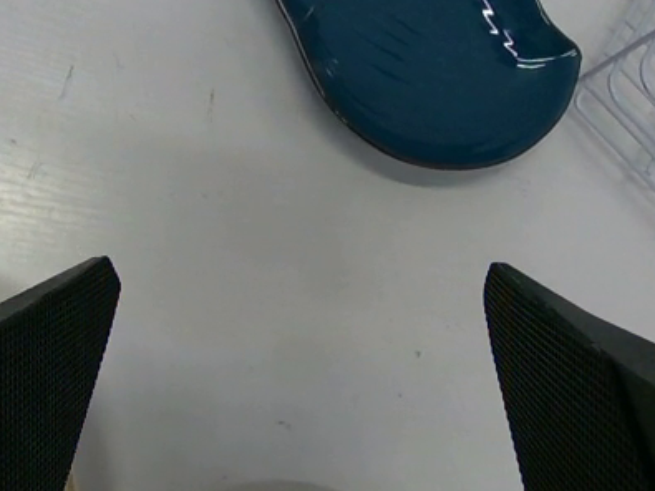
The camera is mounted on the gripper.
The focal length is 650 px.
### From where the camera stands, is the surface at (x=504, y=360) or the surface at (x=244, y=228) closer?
The surface at (x=504, y=360)

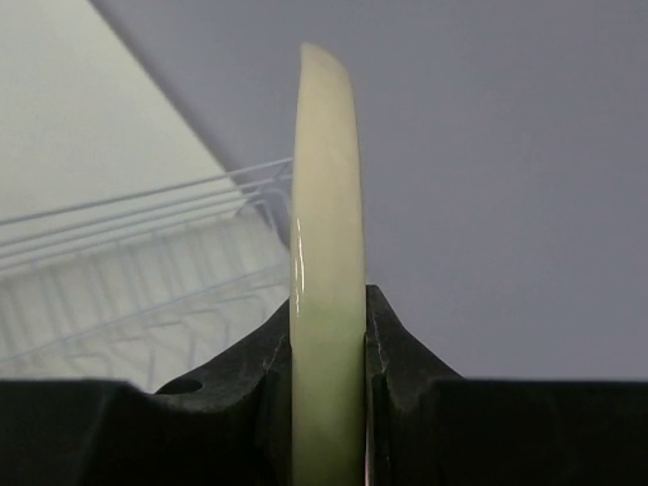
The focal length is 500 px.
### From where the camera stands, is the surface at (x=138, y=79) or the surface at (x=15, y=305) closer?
The surface at (x=15, y=305)

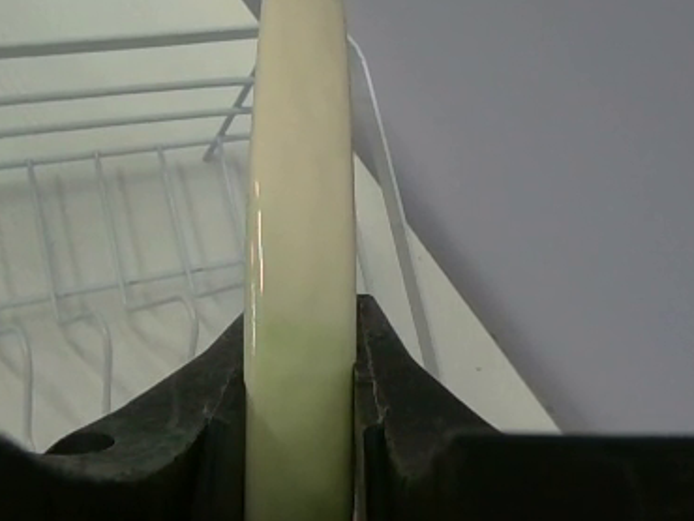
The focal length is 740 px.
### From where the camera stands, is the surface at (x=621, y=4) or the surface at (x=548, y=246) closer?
The surface at (x=621, y=4)

